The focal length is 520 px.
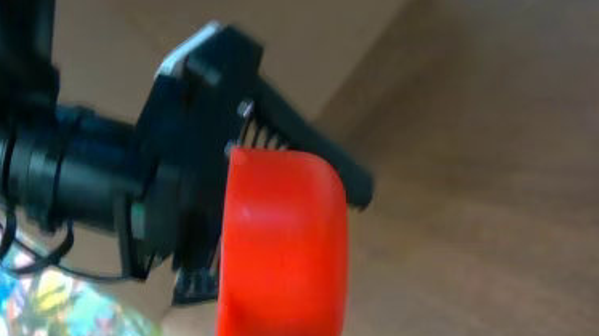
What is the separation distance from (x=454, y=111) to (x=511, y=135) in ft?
0.366

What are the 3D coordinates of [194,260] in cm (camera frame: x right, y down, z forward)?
(-5.8, 5.1, 27.9)

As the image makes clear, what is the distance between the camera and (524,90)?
1.769 feet

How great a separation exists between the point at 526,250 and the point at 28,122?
0.347 metres

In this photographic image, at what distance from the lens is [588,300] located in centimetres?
33.9

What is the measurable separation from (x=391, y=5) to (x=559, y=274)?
0.717m

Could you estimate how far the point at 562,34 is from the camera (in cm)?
55.2

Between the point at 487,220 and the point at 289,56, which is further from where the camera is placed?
the point at 289,56

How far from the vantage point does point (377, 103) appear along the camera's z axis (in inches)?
31.07

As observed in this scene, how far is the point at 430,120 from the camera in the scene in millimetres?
636

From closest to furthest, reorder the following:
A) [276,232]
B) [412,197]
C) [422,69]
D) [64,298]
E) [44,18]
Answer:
[276,232], [44,18], [412,197], [422,69], [64,298]

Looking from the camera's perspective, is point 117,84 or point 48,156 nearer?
point 48,156

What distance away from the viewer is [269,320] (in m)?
0.102

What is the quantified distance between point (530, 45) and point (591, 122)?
0.169 m

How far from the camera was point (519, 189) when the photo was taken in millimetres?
448

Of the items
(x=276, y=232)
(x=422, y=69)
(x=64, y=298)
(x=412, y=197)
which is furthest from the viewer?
(x=64, y=298)

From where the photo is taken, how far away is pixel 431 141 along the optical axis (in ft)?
1.976

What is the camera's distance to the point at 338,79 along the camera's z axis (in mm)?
964

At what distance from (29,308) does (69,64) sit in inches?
69.27

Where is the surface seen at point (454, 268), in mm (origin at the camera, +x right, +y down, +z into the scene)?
(124, 82, 443)

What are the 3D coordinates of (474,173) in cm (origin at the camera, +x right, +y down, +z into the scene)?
(15.9, 0.6, 50.8)

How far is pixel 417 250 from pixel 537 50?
243mm

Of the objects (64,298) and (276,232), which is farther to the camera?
(64,298)
